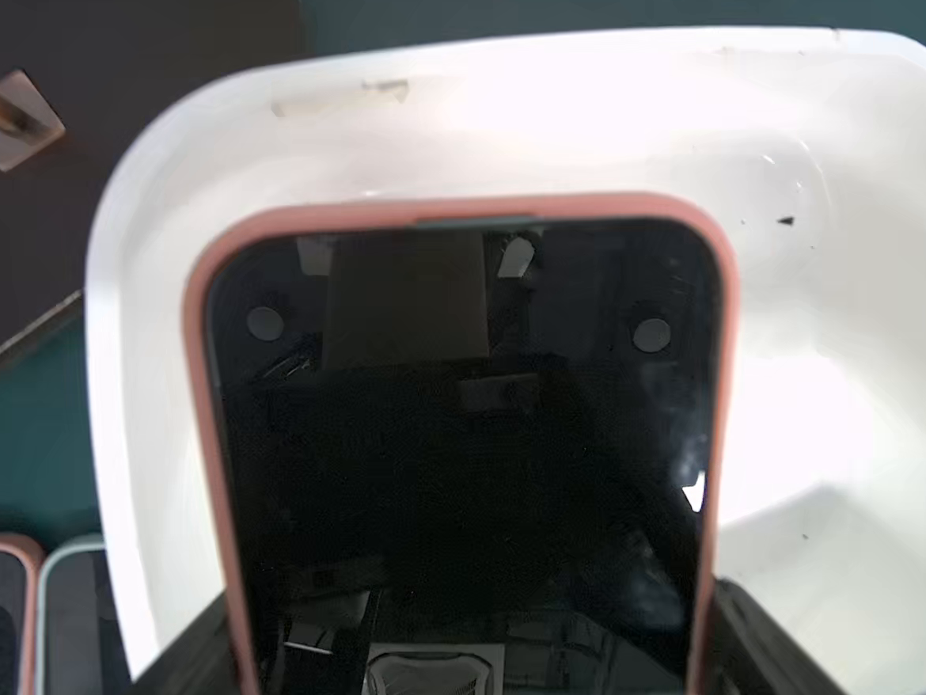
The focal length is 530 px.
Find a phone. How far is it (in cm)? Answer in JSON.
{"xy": [458, 370], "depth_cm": 7.5}
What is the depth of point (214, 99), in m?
0.152
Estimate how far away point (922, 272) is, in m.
0.254
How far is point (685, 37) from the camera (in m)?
0.188
